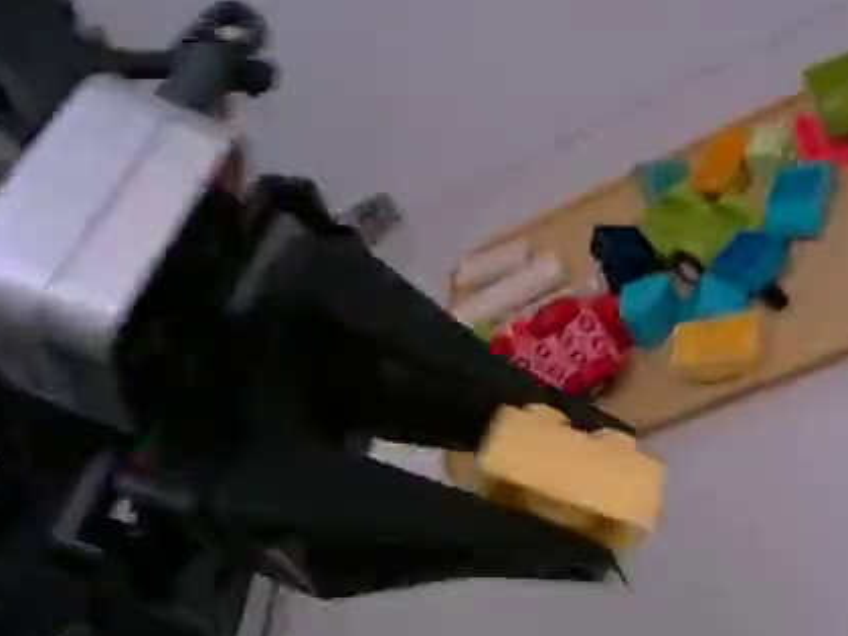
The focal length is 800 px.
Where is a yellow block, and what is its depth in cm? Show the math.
Location: (591, 485)
Endpoints: (486, 435), (659, 508)
Apparent size = √((659 − 486)² + (508 − 435)²) = 188 px
Physical size ≈ 3.5 cm
Distance from the camera = focal length × physical size / apparent size = 800 × 3.5 / 188 = 14.9 cm
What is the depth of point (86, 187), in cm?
10.6
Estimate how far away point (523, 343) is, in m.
0.504
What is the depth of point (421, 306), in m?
0.169
